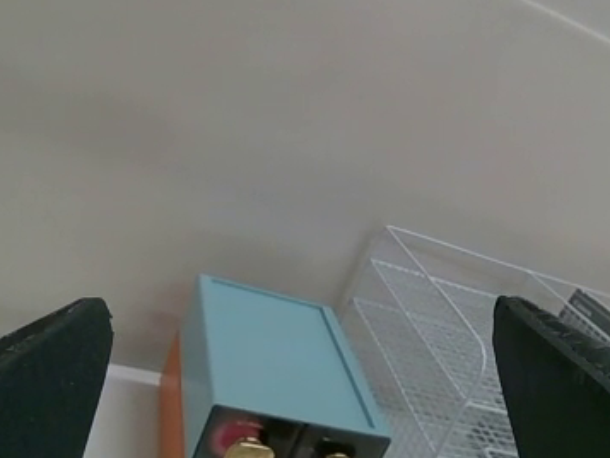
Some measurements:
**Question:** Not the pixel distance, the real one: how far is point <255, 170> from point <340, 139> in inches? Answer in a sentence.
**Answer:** From point <255, 170> to point <340, 139> it is 4.0 inches.

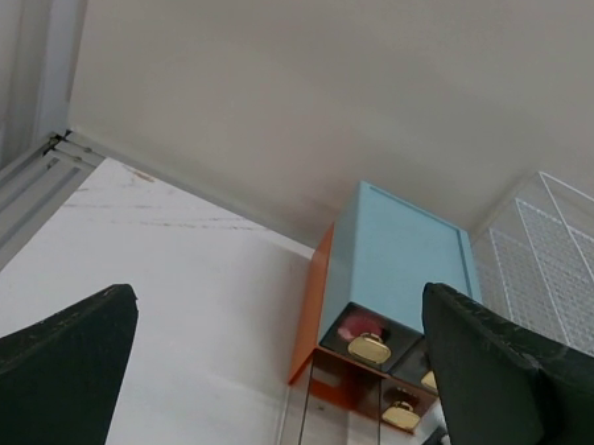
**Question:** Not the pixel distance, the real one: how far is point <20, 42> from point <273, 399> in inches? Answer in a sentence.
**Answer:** From point <20, 42> to point <273, 399> it is 22.6 inches.

